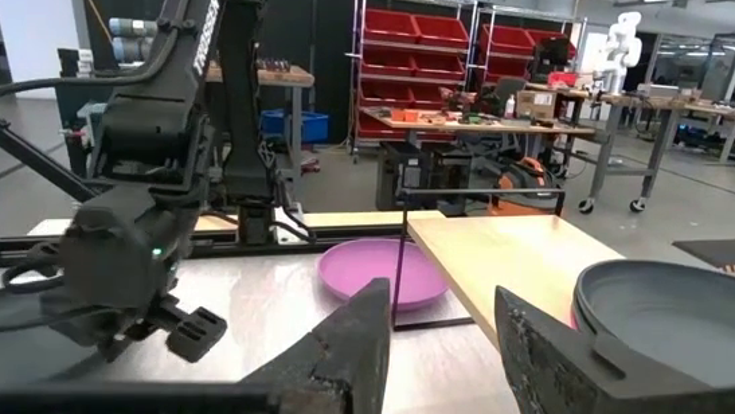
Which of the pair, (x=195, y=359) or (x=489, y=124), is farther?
(x=489, y=124)

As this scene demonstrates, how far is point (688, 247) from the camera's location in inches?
112.39

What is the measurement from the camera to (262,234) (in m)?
0.70

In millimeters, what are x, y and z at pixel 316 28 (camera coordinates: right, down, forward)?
(-418, -1469, 3649)

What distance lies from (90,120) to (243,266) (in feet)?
7.10

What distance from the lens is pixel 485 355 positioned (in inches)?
19.90

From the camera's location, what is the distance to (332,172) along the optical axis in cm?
370.6

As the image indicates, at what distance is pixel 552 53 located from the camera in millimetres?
3551

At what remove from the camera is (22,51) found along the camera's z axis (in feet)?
14.72

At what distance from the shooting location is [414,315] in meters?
0.56

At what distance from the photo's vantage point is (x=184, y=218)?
35.9 centimetres

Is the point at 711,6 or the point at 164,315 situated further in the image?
the point at 711,6

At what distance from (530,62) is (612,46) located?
70.7cm

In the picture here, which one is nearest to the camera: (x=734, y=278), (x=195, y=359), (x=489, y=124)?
(x=734, y=278)

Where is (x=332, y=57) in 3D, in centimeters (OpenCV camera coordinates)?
(-28.9, -125.7, 370.2)

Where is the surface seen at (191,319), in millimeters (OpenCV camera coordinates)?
(-169, 108, 424)

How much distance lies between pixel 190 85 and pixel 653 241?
336.9 cm

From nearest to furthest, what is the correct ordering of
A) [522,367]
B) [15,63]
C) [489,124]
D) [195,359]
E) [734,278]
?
[522,367], [734,278], [195,359], [489,124], [15,63]

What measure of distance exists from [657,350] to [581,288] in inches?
2.40

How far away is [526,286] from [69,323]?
1.169 ft

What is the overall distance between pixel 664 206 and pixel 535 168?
79.58 inches

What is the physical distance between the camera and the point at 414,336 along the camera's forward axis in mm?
530

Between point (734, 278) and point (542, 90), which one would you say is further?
point (542, 90)
